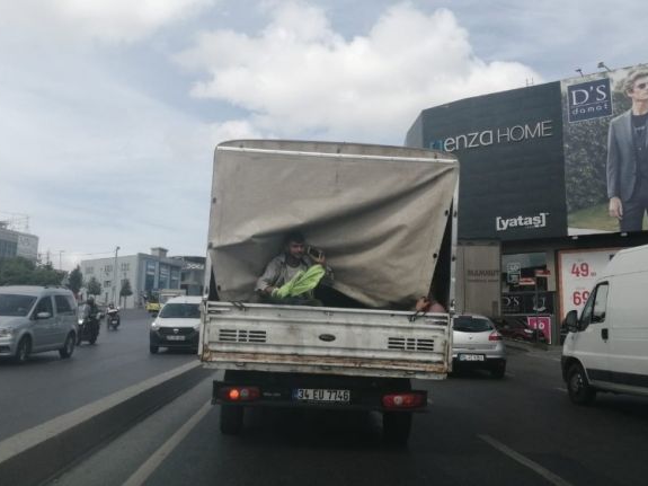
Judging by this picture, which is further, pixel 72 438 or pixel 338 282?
pixel 338 282

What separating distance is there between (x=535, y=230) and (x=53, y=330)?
22912 millimetres

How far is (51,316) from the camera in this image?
50.9 feet

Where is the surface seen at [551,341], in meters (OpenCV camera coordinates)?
(11.34, 4.89, 31.55)

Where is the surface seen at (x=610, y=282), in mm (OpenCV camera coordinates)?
(4390, 606, 9735)

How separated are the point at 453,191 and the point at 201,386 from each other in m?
6.81

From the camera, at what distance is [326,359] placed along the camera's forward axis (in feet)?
19.8

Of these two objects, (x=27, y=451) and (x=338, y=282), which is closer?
(x=27, y=451)

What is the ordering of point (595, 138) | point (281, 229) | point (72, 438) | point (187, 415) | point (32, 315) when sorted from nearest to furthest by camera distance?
point (72, 438)
point (281, 229)
point (187, 415)
point (32, 315)
point (595, 138)

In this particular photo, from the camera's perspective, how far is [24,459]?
4.57 metres

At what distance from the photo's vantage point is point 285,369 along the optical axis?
6040 millimetres

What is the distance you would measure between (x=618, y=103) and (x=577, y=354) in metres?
22.0

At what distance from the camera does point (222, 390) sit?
6192mm

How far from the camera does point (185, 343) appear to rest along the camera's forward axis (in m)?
18.4

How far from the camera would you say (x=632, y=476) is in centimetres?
562

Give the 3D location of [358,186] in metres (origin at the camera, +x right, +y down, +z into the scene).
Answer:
(0.37, -0.60, 6.66)

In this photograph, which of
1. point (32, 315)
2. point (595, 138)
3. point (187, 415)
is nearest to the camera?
point (187, 415)

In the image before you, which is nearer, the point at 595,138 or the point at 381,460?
the point at 381,460

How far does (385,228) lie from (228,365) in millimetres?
2217

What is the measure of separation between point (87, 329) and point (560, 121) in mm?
23352

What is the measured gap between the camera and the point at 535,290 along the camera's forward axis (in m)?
30.1

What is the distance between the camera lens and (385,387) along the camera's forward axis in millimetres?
6345

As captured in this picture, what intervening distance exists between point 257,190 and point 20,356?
10.3 meters
